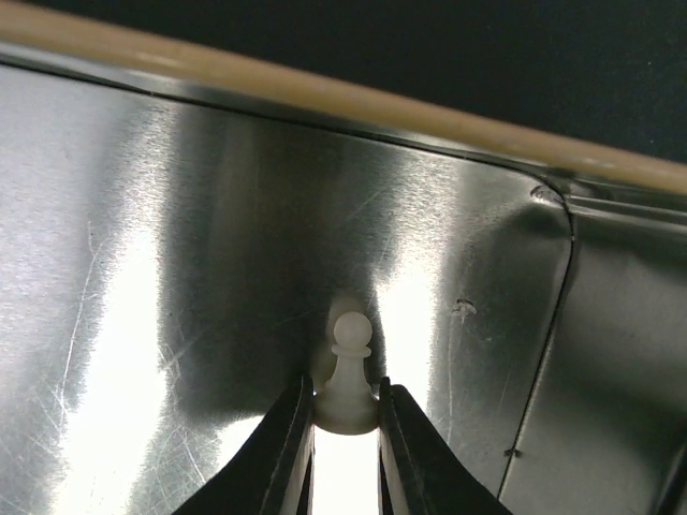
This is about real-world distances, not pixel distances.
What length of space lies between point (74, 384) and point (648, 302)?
118mm

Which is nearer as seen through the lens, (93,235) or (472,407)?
(93,235)

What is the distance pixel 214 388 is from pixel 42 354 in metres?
0.04

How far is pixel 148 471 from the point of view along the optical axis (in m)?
0.10

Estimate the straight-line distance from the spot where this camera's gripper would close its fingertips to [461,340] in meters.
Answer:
0.03

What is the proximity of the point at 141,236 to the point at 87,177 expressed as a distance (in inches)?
0.57

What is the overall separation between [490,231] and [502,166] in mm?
15

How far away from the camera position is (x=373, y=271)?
0.09 meters

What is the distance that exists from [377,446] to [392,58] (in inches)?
3.54

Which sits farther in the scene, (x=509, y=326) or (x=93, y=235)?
(x=509, y=326)

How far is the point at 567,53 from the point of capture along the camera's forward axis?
92 millimetres

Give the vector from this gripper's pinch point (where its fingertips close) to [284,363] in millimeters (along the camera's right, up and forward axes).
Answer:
(-14, 10, 0)

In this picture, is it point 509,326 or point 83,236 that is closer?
point 83,236

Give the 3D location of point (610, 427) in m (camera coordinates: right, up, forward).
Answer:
(0.053, -0.034, 0.084)

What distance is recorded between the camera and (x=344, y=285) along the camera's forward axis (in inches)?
3.69

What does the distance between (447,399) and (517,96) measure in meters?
0.07

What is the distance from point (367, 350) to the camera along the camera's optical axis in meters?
0.10

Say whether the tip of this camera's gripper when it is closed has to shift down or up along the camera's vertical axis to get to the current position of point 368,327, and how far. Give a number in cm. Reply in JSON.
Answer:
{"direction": "up", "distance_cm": 1.8}

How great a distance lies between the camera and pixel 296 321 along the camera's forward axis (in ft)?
0.31

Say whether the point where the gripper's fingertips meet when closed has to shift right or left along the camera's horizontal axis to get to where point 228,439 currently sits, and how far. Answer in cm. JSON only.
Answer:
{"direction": "left", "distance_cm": 2.8}

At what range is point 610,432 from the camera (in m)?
0.08

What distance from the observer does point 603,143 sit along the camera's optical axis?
0.324 feet

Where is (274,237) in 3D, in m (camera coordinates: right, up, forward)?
(-0.015, 0.005, 0.089)

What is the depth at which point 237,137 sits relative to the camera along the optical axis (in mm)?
82

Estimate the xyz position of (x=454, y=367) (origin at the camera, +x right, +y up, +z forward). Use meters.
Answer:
(0.027, -0.026, 0.104)
